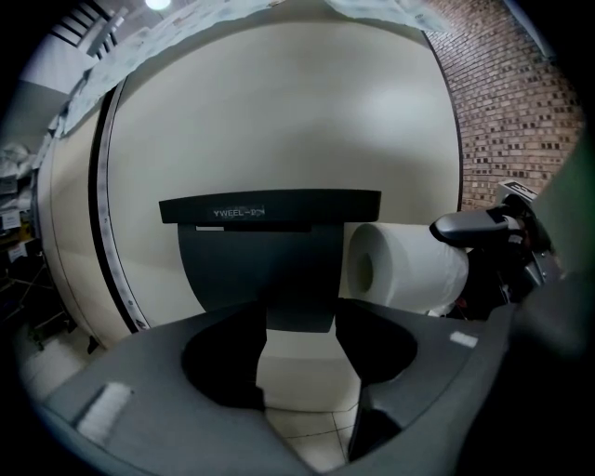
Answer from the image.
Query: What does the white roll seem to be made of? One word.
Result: Paper
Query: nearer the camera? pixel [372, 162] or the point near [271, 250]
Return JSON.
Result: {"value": "point near [271, 250]"}
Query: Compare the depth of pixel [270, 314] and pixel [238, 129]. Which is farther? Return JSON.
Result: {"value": "pixel [238, 129]"}
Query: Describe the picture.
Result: A fisheye view past a grey gripper shows a dark device and a large white roll in front of a pale panel, with a brick-patterned wall on the right.
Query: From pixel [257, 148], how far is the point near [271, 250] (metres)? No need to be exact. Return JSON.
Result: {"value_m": 0.16}
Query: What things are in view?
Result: A dark device with a wide top bar, a large white roll, a pale panel, a brick-patterned wall, grey gripper parts and a tiled floor.
